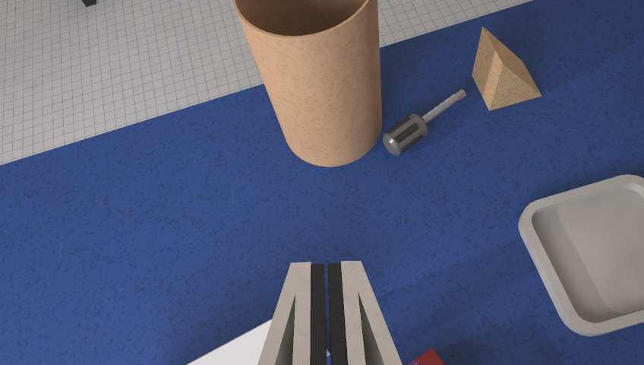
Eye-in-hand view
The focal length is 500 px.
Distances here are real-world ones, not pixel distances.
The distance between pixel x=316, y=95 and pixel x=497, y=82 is 18.0 centimetres.
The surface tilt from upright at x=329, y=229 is 90°.
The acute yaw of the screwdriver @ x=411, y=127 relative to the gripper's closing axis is 35°.
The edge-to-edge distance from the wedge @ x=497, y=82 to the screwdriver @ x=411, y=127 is 1.9 centimetres.
